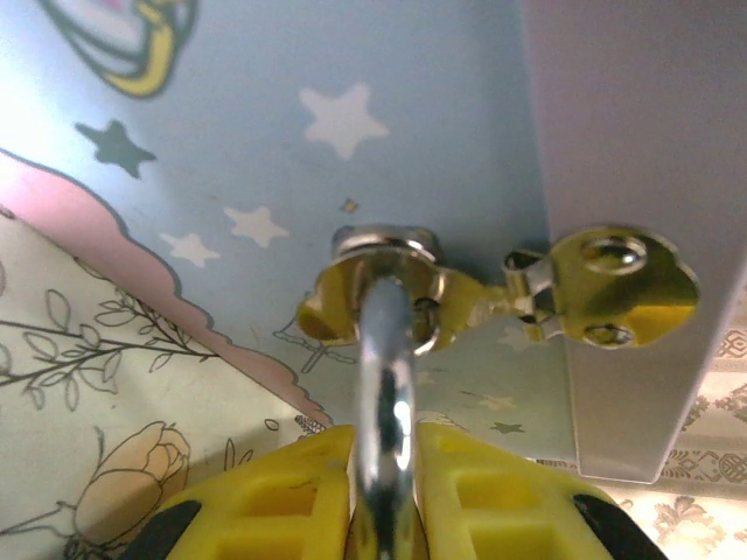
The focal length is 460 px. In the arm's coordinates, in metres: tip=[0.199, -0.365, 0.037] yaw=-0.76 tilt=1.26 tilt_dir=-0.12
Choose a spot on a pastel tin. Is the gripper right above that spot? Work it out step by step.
Pastel tin: pixel (444, 117)
Where the gripper would land: (291, 440)
Gap right in the image ≈ -0.058 m (measured parallel to the ground, though from here the point appears right of the landing spot)
Gap up in the image ≈ 0.038 m
Image right, in the arm's axes = (cos(yaw), sin(yaw)) = (cos(-0.76), sin(-0.76)) = (0.725, -0.689)
Image up, in the arm's axes = (-sin(yaw), cos(yaw)) = (0.689, 0.725)
Move = gap right · image right + gap up · image up = -0.058 · (0.725, -0.689) + 0.038 · (0.689, 0.725) = (-0.016, 0.068) m
Target = tip + move = (0.199, -0.365) + (-0.016, 0.068) = (0.183, -0.297) m
Length of the move = √((-0.016)² + 0.068²) = 0.070 m
Lined up (within 0.02 m)? 0.070 ≥ 0.02, so no
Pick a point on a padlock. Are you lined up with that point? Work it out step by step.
Padlock: pixel (384, 338)
Where the gripper would land: (291, 440)
Gap right in the image ≈ -0.045 m (measured parallel to the ground, though from here the point appears right of the landing spot)
Gap up in the image ≈ 0.021 m
Image right, in the arm's axes = (cos(yaw), sin(yaw)) = (cos(-0.76), sin(-0.76)) = (0.725, -0.689)
Image up, in the arm's axes = (-sin(yaw), cos(yaw)) = (0.689, 0.725)
Move = gap right · image right + gap up · image up = -0.045 · (0.725, -0.689) + 0.021 · (0.689, 0.725) = (-0.018, 0.046) m
Target = tip + move = (0.199, -0.365) + (-0.018, 0.046) = (0.181, -0.319) m
Length of the move = √((-0.018)² + 0.046²) = 0.049 m
Lined up (within 0.02 m)? 0.049 ≥ 0.02, so no
